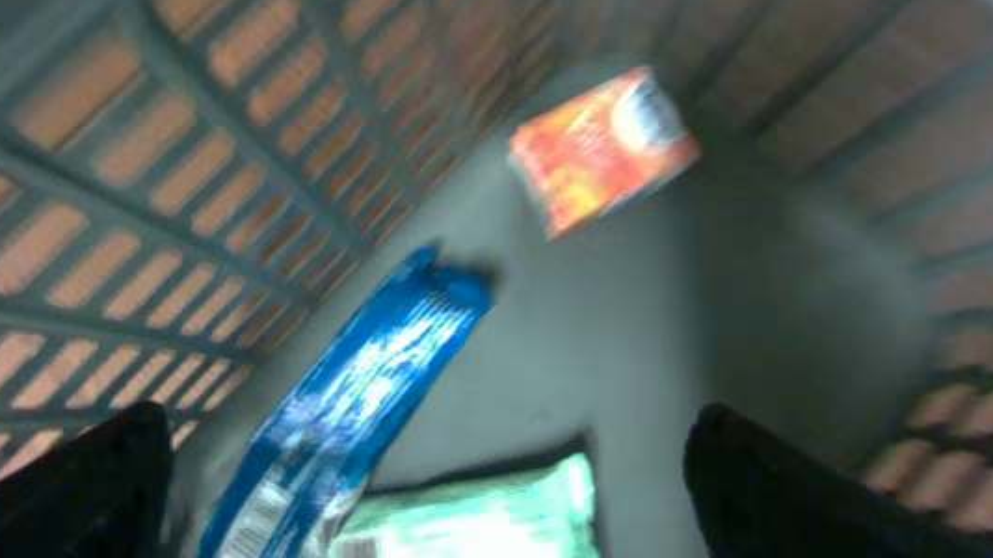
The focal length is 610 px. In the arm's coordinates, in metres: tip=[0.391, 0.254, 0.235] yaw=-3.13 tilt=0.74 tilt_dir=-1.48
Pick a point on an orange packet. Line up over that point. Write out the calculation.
Orange packet: pixel (599, 149)
Going straight down, the gripper lands at: (450, 411)
Gap right in the image ≈ 0.074 m
Gap up in the image ≈ 0.124 m
Image right, in the arm's axes = (cos(yaw), sin(yaw)) = (cos(-3.13), sin(-3.13)) = (-1.000, -0.012)
Image up, in the arm's axes = (-sin(yaw), cos(yaw)) = (0.012, -1.000)
Move = gap right × image right + gap up × image up = 0.074 × (-1.000, -0.012) + 0.124 × (0.012, -1.000) = (-0.073, -0.125) m
Target = tip + move = (0.391, 0.254) + (-0.073, -0.125) = (0.318, 0.129) m
Length of the move = √((-0.073)² + (-0.125)²) = 0.145 m
Already lined up (within 0.02 m)? 0.145 ≥ 0.02, so no
